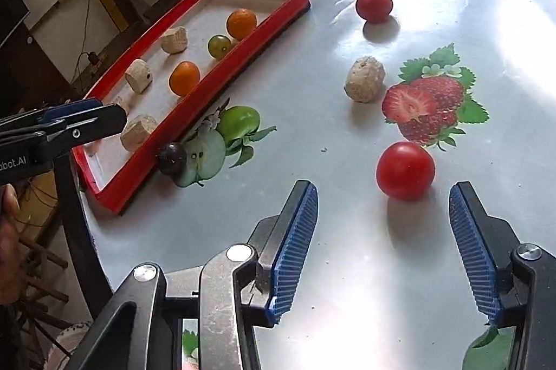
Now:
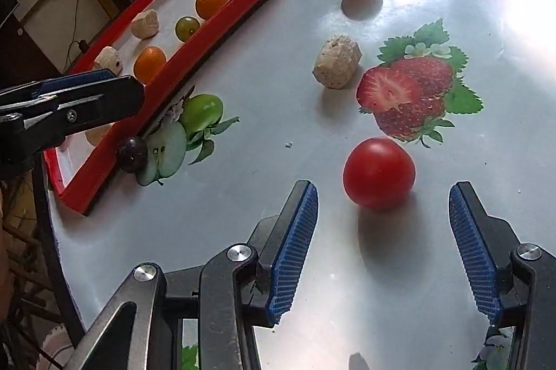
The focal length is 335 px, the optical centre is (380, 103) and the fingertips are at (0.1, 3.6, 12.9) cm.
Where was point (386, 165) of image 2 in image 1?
[412, 163]
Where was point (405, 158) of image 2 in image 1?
[427, 157]
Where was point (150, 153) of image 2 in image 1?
[189, 158]
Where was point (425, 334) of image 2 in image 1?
[445, 304]
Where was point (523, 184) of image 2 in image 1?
[524, 180]
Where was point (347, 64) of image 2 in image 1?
[374, 82]
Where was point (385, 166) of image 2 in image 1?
[411, 164]
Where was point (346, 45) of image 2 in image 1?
[373, 65]
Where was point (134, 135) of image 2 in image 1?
[171, 141]
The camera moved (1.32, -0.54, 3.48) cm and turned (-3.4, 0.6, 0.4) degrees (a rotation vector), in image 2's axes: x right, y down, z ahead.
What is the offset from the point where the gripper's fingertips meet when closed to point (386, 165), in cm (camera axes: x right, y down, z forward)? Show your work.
Same point in image 1: (412, 163)
Lens distortion: small
Corrected for the turn = (412, 163) rotated by (3.4, -0.6, -0.4) degrees = (409, 142)
Parallax in x = 409 - 386 = 23 px
Pixels from centre = 409 - 380 = 29 px
Depth = (focal length · move right - pixels from centre · move ahead) / parallax = (335 · 1.32 - 29 · 3.48) / 23 = (442.2 - 100.92) / 23 = 341.28 / 23 = 14.8 cm
Right of the camera = (x - centre x) · depth / focal length = (386 - 380) · 14.8 / 335 = 0.3 cm
Down from the camera = (y - centre y) · depth / focal length = (165 - 103) · 14.8 / 335 = 2.7 cm
From the fingertips = (right, down, depth) - fingertips = (0.3, 2.7, 14.8) - (0.1, 3.6, 12.9) = (0.2, -0.9, 1.9) cm
Would the fingertips close on that exact spot? no
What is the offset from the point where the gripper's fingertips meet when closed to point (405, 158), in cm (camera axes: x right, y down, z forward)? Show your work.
Same point in image 1: (427, 157)
Lens distortion: small
Corrected for the turn = (427, 157) rotated by (3.4, -0.6, -0.4) degrees = (423, 136)
Parallax in y = 136 - 158 = -22 px
Pixels from centre = 136 - 103 = 33 px
Depth = (focal length · move down - pixels from centre · move ahead) / parallax = (335 · (-0.54) - 33 · 3.48) / (-22) = (-180.9 - 114.84) / (-22) = -295.74 / (-22) = 13.4 cm
Right of the camera = (x - centre x) · depth / focal length = (405 - 380) · 13.4 / 335 = 1.0 cm
Down from the camera = (y - centre y) · depth / focal length = (158 - 103) · 13.4 / 335 = 2.2 cm
From the fingertips = (right, down, depth) - fingertips = (1.0, 2.2, 13.4) - (0.1, 3.6, 12.9) = (0.9, -1.4, 0.5) cm
Would the fingertips close on that exact spot? maybe
